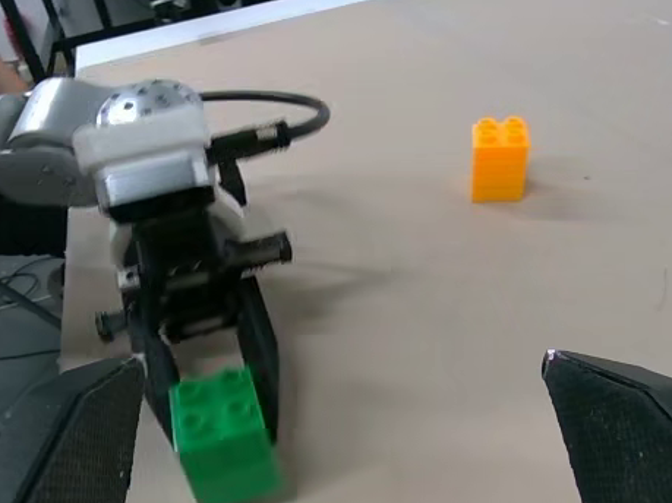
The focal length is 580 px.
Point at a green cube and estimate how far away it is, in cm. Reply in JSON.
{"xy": [224, 446], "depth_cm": 19.7}
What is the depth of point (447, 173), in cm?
38.3
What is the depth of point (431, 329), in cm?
27.6
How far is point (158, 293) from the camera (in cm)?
25.4
